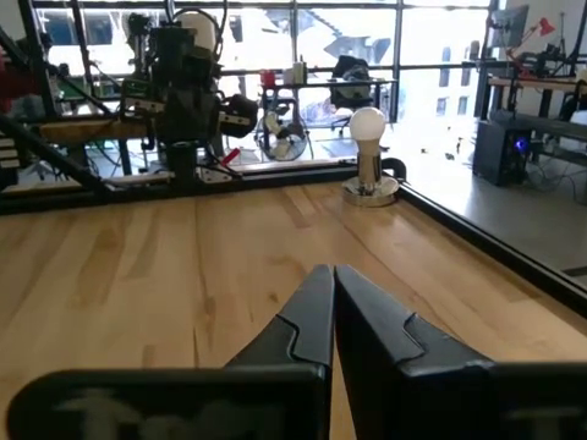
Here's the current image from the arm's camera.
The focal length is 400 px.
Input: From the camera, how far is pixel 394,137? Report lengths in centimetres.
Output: 474.2 centimetres
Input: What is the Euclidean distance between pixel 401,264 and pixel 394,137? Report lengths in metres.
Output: 4.521 metres
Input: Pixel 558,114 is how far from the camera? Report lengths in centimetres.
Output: 341.5 centimetres
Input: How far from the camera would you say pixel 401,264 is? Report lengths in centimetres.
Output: 47.8 centimetres
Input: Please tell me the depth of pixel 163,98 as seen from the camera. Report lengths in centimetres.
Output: 55.0 centimetres
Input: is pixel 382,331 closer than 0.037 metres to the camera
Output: no
